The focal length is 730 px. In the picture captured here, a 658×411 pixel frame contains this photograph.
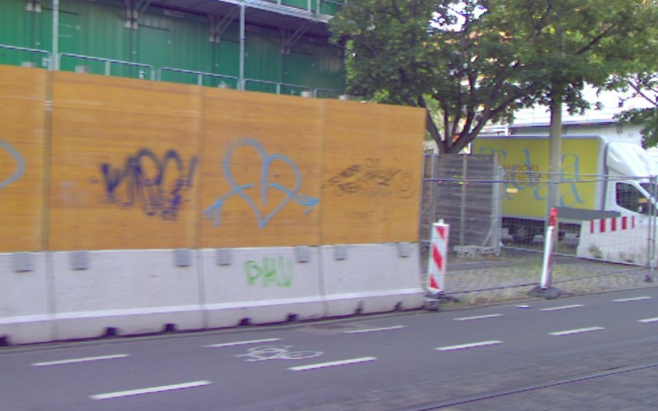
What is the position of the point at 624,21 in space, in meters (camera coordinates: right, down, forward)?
(7.05, -4.34, 19.29)

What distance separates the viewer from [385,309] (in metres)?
11.2

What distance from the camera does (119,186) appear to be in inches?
336

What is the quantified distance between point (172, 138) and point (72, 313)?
2.41 meters

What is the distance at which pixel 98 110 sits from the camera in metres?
8.29

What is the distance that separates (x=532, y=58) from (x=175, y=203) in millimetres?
12134

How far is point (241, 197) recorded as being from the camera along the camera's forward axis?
9.68m

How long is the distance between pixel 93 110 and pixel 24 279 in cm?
205

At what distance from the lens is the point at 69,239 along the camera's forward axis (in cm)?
815

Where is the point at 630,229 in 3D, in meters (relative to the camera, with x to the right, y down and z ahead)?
(7.31, 0.54, 19.76)

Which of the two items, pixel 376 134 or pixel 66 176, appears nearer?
pixel 66 176

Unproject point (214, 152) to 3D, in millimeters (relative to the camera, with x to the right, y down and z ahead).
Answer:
(-1499, -655, 9389)

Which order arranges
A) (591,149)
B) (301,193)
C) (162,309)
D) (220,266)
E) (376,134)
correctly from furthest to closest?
(591,149)
(376,134)
(301,193)
(220,266)
(162,309)

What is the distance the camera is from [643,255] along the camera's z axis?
16.6 metres

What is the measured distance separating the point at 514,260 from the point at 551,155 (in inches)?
173

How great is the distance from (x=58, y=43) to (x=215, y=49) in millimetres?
4416

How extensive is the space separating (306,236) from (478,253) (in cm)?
910

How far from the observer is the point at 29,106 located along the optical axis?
7730mm

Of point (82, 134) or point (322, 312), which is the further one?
point (322, 312)

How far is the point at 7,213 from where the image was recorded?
301 inches

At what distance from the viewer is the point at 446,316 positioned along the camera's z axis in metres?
10.4

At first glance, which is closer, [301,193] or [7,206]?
[7,206]

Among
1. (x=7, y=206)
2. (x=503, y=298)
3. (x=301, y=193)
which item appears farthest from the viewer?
(x=503, y=298)
